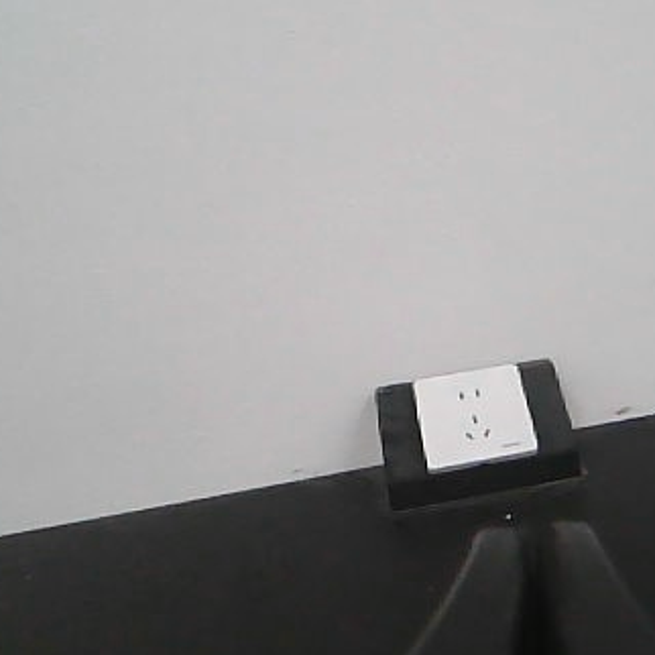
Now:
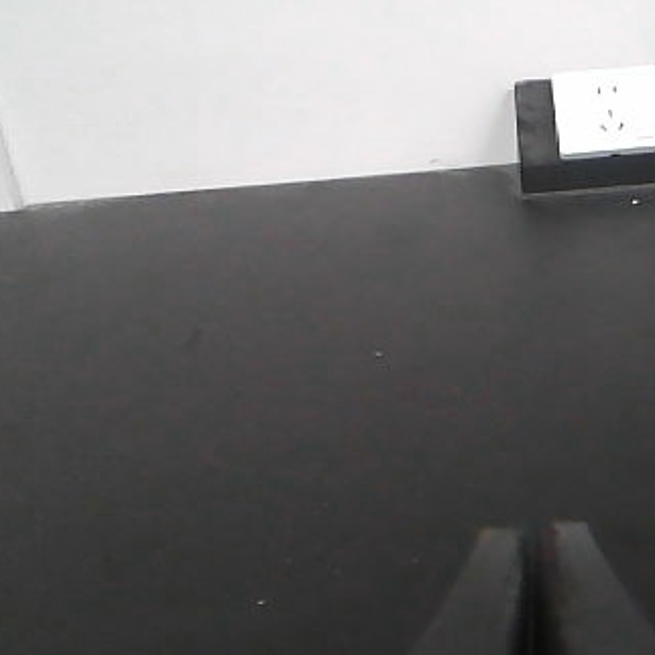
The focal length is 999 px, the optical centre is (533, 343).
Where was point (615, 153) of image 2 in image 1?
[483, 463]
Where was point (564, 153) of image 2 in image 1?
[432, 467]
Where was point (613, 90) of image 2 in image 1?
[475, 394]
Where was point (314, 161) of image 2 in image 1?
[167, 485]
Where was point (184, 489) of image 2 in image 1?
out of view
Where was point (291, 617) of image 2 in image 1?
out of view
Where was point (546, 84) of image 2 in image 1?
[407, 389]
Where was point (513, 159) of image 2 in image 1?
[380, 464]
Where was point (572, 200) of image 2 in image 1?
[444, 518]
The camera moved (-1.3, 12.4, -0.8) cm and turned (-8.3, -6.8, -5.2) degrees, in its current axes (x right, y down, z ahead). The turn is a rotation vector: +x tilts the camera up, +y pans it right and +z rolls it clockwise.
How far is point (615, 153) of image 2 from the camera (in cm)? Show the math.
Same point in image 1: (483, 463)
Lens distortion: small
With the camera's turn undone = (483, 463) rotated by (8.3, 6.8, 5.2) degrees = (598, 318)
Parallax in y = 318 − 153 = 165 px
Pixels from centre = 318 − 343 = -25 px
Depth = (focal length × move down − pixels from centre × move ahead) / parallax = (999 × 12.4 − (-25) × (-0.8)) / 165 = (12387.6 − 20) / 165 = 12367.6 / 165 = 75.0 cm
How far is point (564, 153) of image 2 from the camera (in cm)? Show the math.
Same point in image 1: (432, 467)
Lens distortion: small
With the camera's turn undone = (432, 467) rotated by (8.3, 6.8, 5.2) degrees = (547, 317)
Parallax in y = 317 − 153 = 164 px
Pixels from centre = 317 − 343 = -26 px
Depth = (focal length × move down − pixels from centre × move ahead) / parallax = (999 × 12.4 − (-26) × (-0.8)) / 164 = (12387.6 − 20.8) / 164 = 12366.8 / 164 = 75.4 cm
